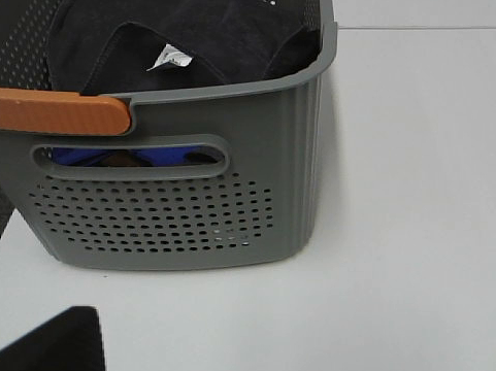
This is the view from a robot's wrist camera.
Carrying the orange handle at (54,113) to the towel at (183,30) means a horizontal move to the right in the frame.
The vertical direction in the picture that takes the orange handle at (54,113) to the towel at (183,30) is up.
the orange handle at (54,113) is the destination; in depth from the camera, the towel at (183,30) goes closer
